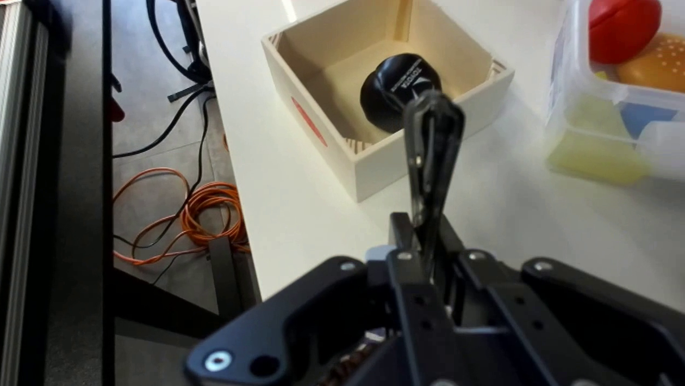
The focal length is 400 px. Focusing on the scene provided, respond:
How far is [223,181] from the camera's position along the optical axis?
1.322 metres

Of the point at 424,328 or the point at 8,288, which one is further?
the point at 8,288

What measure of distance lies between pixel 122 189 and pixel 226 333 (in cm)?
141.0

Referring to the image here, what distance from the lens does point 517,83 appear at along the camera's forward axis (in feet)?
1.132

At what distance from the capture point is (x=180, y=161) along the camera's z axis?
135.9 centimetres

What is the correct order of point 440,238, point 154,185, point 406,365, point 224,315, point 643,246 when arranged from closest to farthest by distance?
point 406,365 < point 440,238 < point 643,246 < point 224,315 < point 154,185

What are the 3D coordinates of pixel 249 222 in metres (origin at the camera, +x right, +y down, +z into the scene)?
(-0.070, 0.022, 0.302)

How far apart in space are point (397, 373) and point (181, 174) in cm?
137.1

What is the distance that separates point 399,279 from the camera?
111mm

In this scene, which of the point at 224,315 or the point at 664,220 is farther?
the point at 224,315

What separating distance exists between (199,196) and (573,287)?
4.193 feet

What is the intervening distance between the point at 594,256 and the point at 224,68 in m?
0.339

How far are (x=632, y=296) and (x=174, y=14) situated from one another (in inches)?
73.98

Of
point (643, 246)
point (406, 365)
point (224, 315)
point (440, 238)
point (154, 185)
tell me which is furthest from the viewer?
point (154, 185)

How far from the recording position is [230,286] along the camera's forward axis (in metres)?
1.131

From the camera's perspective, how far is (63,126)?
359 mm

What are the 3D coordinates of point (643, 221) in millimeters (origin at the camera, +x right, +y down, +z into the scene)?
(215, 21, 285)

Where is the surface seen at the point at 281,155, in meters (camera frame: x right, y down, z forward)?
(-0.050, -0.030, 0.326)

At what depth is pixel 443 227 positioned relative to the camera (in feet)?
0.496

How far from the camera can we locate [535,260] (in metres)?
0.124

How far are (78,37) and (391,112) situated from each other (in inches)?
13.43

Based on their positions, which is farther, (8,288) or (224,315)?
(224,315)

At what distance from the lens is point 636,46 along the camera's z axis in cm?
31.1
